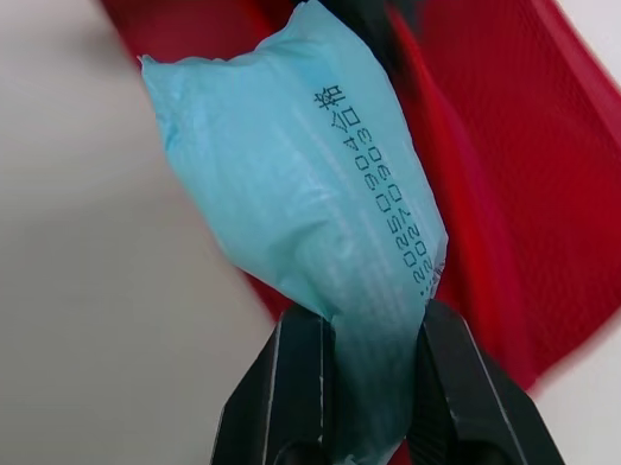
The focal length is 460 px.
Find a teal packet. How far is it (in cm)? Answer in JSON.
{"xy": [308, 176], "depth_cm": 7.5}
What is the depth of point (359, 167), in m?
0.077
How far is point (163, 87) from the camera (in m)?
0.079
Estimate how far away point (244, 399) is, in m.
0.064
